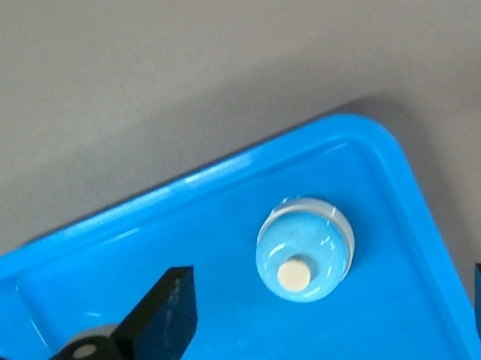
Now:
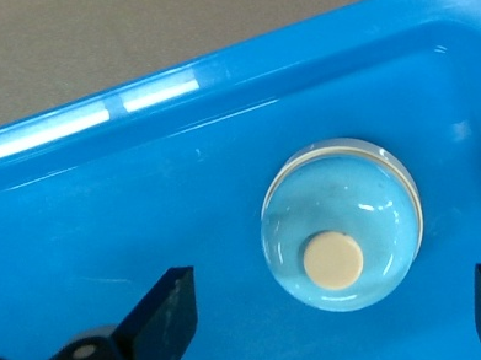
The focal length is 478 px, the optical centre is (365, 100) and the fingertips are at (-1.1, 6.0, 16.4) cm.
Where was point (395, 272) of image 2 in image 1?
[333, 277]
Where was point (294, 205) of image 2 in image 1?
[273, 243]
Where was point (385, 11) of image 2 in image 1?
[313, 132]
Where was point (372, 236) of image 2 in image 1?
[316, 259]
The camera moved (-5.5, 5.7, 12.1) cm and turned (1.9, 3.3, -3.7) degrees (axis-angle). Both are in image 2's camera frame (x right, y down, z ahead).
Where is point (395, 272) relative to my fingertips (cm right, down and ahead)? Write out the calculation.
Match in image 1: (333, 277)
Lens distortion: small
Corrected for the turn = (333, 277) rotated by (-1.9, -3.3, 3.7) degrees = (292, 293)
Parallax in x = 292 - 395 = -103 px
Pixels from centre = 292 - 365 = -73 px
Depth = (focal length * move right - pixels from centre * move ahead) / parallax = (478 * (-5.5) - (-73) * 12.1) / (-103) = (-2629 - (-883.3)) / (-103) = -1745.7 / (-103) = 16.9 cm
Right of the camera = (x - centre x) * depth / focal length = (395 - 365) * 16.9 / 478 = 1.1 cm
Down from the camera = (y - centre y) * depth / focal length = (272 - 100) * 16.9 / 478 = 6.1 cm
Offset = (right, down, depth) - fingertips = (1.1, 6.1, 16.9) - (-1.1, 6.0, 16.4) = (2.2, 0.1, 0.5) cm
Between the fingers? maybe
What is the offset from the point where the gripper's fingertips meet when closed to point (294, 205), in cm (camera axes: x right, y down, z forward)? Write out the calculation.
Match in image 1: (273, 243)
Lens distortion: small
Corrected for the turn = (273, 243) rotated by (-1.9, -3.3, 3.7) degrees = (233, 255)
Parallax in x = 233 - 294 = -61 px
Pixels from centre = 233 - 365 = -132 px
Depth = (focal length * move right - pixels from centre * move ahead) / parallax = (478 * (-5.5) - (-132) * 12.1) / (-61) = (-2629 - (-1597.2)) / (-61) = -1031.8 / (-61) = 16.9 cm
Right of the camera = (x - centre x) * depth / focal length = (294 - 365) * 16.9 / 478 = -2.5 cm
Down from the camera = (y - centre y) * depth / focal length = (205 - 100) * 16.9 / 478 = 3.7 cm
Offset = (right, down, depth) - fingertips = (-2.5, 3.7, 16.9) - (-1.1, 6.0, 16.4) = (-1.4, -2.3, 0.5) cm
Between the fingers? no
